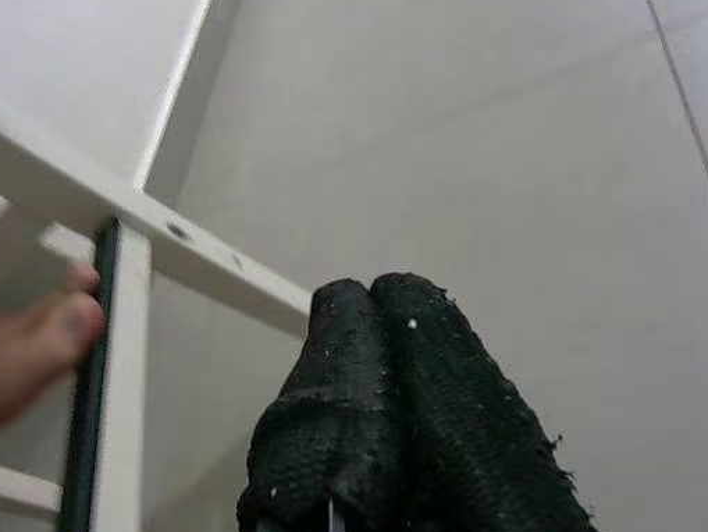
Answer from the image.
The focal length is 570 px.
| closer to camera (the point at x=54, y=167 vs the white frame rail at x=209, y=273) | point at x=54, y=167 |
| measured depth of the point at x=41, y=220 (cm) | 36.1 |
| distance camera to the point at x=100, y=418 (cm) | 25.4 |
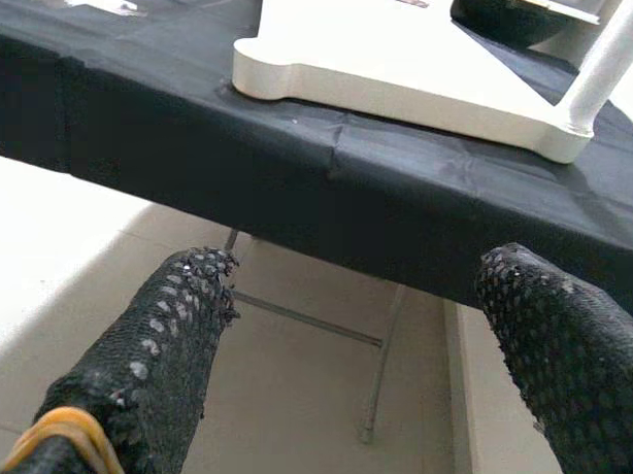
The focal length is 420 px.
| measured depth of the point at x=166, y=369 (cm) | 6.4 |
| distance camera to the point at x=215, y=199 (cm) | 37.1 |
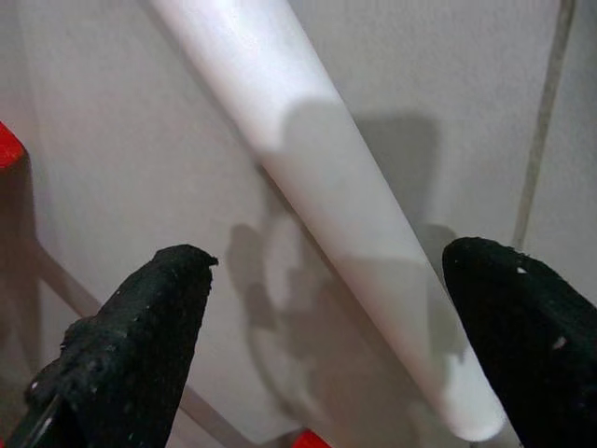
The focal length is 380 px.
| measured depth of the white round table-leg tube at x=316, y=176 (cm) | 11.4 |
| distance camera to the point at x=299, y=293 (cm) | 18.6 |
